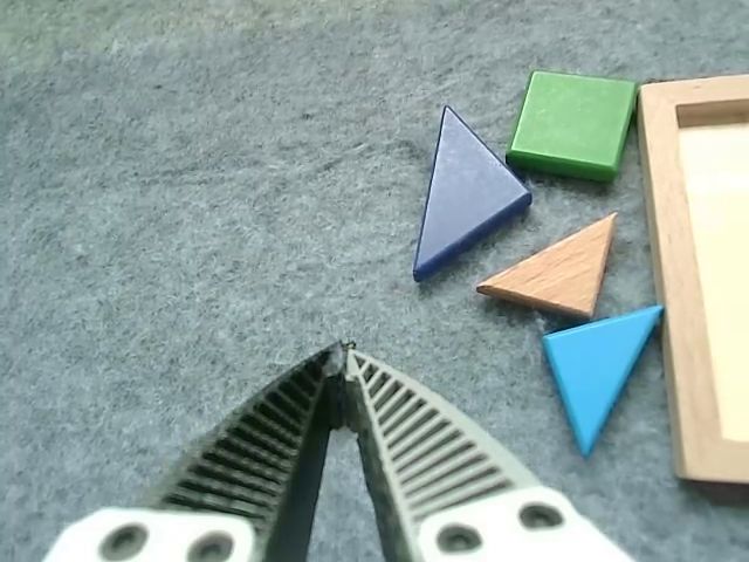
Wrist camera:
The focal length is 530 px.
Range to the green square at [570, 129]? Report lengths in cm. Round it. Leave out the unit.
17
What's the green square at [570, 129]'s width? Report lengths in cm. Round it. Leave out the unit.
3
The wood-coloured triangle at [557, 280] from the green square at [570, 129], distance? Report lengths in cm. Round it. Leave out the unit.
5
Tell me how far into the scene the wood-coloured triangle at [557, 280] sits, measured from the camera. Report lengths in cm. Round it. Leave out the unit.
16
